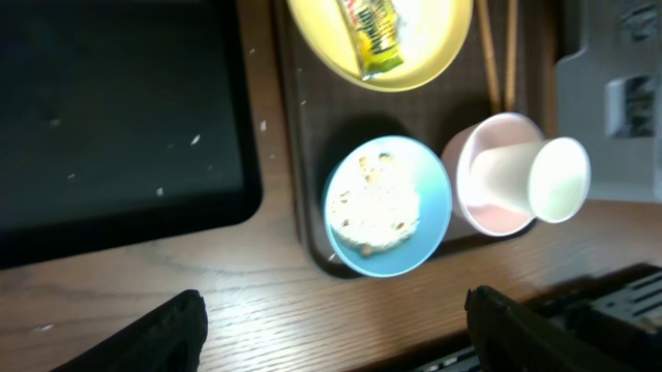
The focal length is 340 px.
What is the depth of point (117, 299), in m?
0.259
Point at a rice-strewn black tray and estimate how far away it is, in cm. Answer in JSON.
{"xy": [341, 114], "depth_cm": 30.9}
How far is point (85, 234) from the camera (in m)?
0.246
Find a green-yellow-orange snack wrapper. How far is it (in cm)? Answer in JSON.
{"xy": [370, 16], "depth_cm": 30.5}
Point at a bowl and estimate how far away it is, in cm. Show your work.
Position in the image: (391, 262)
Edge pixels: (387, 136), (387, 276)
Span in pixels = 276 − 136 = 140 px
True span ≈ 12.1 cm
Depth = focal length × true span ÷ span in pixels = 340 × 12.1 ÷ 140 = 29.4 cm
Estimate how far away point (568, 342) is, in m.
0.063
